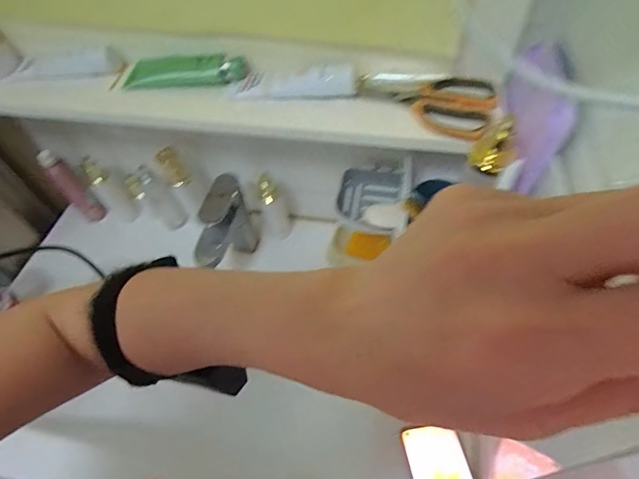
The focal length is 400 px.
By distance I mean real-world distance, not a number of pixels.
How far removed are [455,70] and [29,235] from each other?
0.790 meters

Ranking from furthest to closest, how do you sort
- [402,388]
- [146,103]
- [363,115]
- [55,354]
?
[146,103], [363,115], [55,354], [402,388]

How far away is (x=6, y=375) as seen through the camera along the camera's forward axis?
0.778ft

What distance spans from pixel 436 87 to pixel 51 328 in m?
0.429

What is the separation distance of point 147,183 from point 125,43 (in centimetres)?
25.4

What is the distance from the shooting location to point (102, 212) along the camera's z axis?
0.772m

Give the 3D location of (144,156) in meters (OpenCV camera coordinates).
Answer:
(-0.317, -0.150, 0.720)

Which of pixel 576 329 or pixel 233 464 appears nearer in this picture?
pixel 576 329

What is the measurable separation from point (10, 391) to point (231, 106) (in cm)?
35.3

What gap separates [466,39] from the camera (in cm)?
42.0

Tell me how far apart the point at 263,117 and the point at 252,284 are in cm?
31.0

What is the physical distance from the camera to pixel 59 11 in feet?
1.568

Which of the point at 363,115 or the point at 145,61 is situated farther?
the point at 145,61

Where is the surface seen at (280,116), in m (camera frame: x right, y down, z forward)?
(-0.045, -0.143, 0.462)

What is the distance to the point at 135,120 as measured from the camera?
1.598 feet

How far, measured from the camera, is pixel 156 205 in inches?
30.26

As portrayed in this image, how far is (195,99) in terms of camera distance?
1.604 feet

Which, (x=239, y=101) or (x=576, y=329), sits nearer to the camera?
(x=576, y=329)

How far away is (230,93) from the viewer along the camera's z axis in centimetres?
49.0

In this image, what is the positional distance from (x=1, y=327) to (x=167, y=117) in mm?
302

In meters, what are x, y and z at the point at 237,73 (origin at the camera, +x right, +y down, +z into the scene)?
(-0.102, -0.206, 0.495)

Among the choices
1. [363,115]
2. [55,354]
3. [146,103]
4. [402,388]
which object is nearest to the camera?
[402,388]

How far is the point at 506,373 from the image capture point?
90 millimetres
